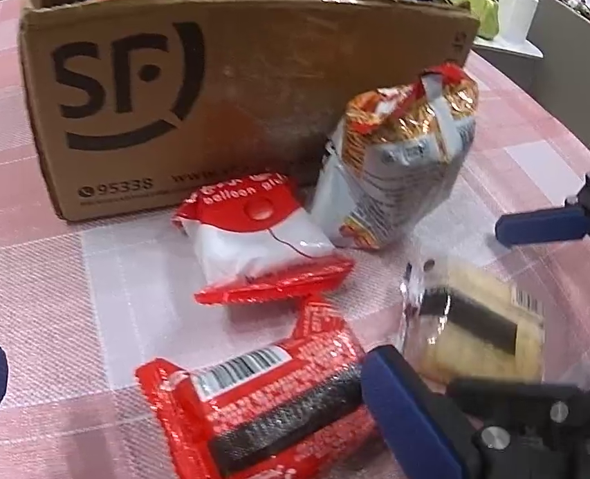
When the red packet at (265,425) and the cracker pack at (472,328) are compared by distance to the camera, the closer is the red packet.
Checking the box at (126,79) against the surface at (431,101), the farther from the camera turns out to be the surface at (431,101).
For the white-and-red packet at (258,238) versus the surface at (374,282), closer to the camera is the white-and-red packet at (258,238).
From the viewpoint of this photo, the surface at (313,267) is 0.202 metres away.
Between the surface at (330,227) and the noodle bag at (396,155), the lens is nearest to the noodle bag at (396,155).
Of the surface at (367,87) and the surface at (378,468), the one in front from the camera's view is the surface at (378,468).
The camera is separated from the surface at (23,374) by 0.155 metres.
